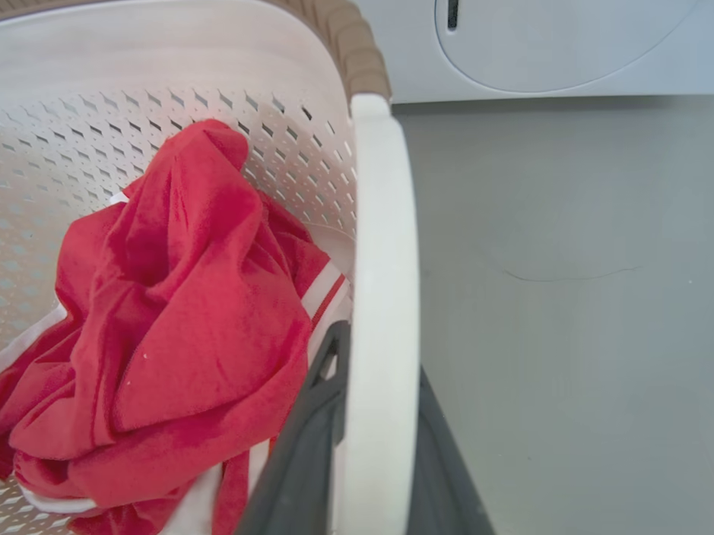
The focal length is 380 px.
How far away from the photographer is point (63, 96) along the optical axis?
0.199m

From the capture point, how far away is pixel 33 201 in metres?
0.244

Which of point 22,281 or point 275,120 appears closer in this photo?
point 275,120

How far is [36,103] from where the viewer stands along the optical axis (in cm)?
20.2

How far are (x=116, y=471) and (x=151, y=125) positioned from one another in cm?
17.2

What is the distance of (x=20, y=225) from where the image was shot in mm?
245

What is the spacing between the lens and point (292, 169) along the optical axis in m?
0.197

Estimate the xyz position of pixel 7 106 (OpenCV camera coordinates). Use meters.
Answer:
(-0.192, -0.089, 0.202)

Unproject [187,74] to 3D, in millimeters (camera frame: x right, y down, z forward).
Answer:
(-80, -91, 180)

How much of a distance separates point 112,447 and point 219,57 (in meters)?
0.173

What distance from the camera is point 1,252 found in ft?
0.793

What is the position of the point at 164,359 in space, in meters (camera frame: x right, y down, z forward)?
(-0.070, 0.034, 0.133)

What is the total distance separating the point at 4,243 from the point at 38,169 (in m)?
0.058

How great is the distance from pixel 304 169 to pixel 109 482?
165 mm

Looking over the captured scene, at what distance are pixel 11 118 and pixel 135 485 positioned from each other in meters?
0.212

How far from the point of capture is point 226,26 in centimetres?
15.4

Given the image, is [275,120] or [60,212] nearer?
[275,120]

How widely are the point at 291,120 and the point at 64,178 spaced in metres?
0.171

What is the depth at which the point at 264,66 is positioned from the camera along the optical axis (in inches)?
6.50

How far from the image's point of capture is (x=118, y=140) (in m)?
0.217
